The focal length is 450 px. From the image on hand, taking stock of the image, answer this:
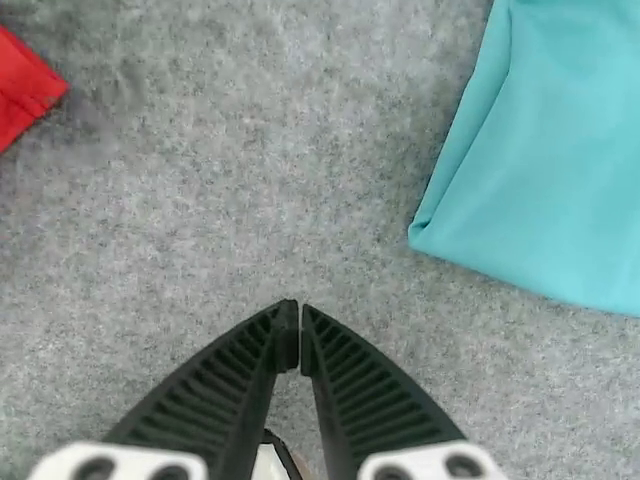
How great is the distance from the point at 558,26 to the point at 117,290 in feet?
0.764

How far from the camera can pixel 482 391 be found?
0.799ft

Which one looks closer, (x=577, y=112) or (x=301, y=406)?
(x=577, y=112)

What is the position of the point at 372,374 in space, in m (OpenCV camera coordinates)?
(0.010, 0.030, 0.101)

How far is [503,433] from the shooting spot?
249 millimetres

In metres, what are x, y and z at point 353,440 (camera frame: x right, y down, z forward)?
(0.004, 0.036, 0.082)

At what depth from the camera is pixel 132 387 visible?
0.737ft

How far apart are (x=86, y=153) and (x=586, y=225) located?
23.0 cm

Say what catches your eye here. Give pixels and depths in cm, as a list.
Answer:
- teal shirt [540, 150]: 20.1 cm
- red shirt [25, 84]: 18.6 cm

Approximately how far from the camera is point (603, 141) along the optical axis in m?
0.202

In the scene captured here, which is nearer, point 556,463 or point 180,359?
point 180,359

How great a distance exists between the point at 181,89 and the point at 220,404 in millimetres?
159

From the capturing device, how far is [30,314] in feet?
0.703

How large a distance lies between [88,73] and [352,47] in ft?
0.388

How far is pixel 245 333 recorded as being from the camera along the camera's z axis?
0.116 m

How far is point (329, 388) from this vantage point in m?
0.098

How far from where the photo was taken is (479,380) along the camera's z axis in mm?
242
